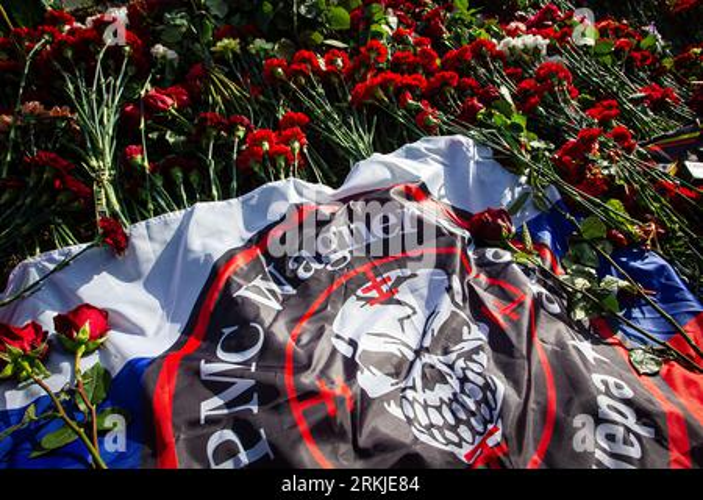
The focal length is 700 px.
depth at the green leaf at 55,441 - 64.8 centimeters
